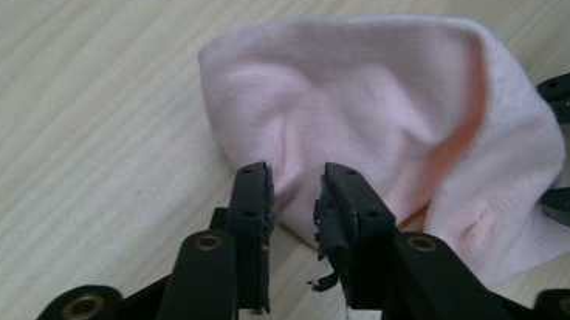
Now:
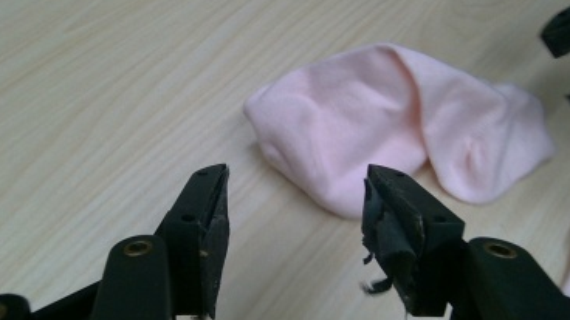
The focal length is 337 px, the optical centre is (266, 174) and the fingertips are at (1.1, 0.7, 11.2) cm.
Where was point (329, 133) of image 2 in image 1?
[313, 133]
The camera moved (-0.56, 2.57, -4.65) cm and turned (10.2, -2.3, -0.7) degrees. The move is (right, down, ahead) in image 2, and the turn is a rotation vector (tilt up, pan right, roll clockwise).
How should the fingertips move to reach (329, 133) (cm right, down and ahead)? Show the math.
In image 1: (313, 133)
Lens distortion: small
Corrected for the turn = (313, 133) rotated by (-10.2, 2.3, 0.7) degrees = (327, 194)
Disparity in y = 194 - 133 = 61 px
Pixels from centre = 194 - 174 = 20 px
Depth = (focal length × move down - pixels from centre × move ahead) / disparity = (337 × 2.57 - 20 × (-4.65)) / 61 = (866.09 - (-93)) / 61 = 959.09 / 61 = 15.7 cm
Right of the camera = (x - centre x) × depth / focal length = (329 - 266) × 15.7 / 337 = 2.9 cm
Down from the camera = (y - centre y) × depth / focal length = (133 - 174) × 15.7 / 337 = -1.9 cm
From the fingertips = (right, down, depth) - fingertips = (2.9, -1.9, 15.7) - (1.1, 0.7, 11.2) = (1.8, -2.6, 4.5) cm
Would closing now pinch that exact spot? no
